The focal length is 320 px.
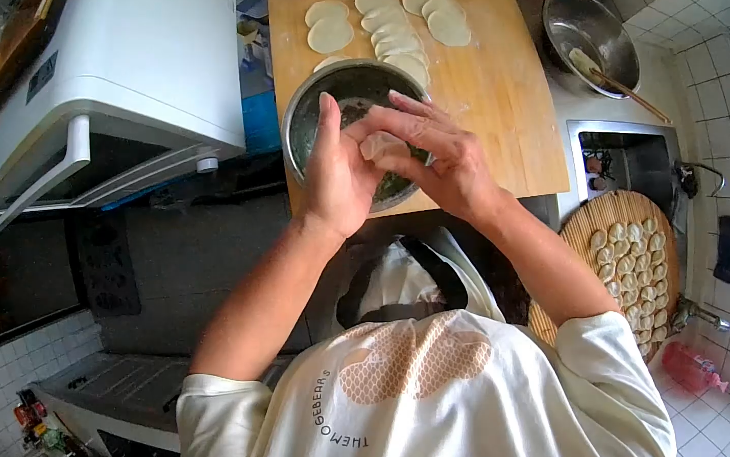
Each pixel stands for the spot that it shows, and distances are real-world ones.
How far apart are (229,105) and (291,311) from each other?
34.5cm

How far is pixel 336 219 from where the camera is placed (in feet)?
0.858

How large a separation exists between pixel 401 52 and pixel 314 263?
1.297 ft

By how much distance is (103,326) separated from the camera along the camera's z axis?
1.615 m

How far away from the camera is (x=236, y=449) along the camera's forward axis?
191 mm

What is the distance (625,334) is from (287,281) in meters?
0.349

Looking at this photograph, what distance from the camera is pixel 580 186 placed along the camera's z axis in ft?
1.806

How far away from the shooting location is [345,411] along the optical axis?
0.699 feet

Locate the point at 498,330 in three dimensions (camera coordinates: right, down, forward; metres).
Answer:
(0.125, 0.093, 0.264)

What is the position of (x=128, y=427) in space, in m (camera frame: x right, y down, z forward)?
(-0.963, 0.777, 0.801)

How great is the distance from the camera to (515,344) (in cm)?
24.4

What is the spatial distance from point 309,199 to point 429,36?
414 millimetres

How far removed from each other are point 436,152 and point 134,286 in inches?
81.50

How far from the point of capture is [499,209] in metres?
0.277

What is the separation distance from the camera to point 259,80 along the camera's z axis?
0.528m

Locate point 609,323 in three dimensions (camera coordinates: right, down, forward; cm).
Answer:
(26.1, 9.4, 24.7)

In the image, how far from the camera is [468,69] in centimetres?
47.3
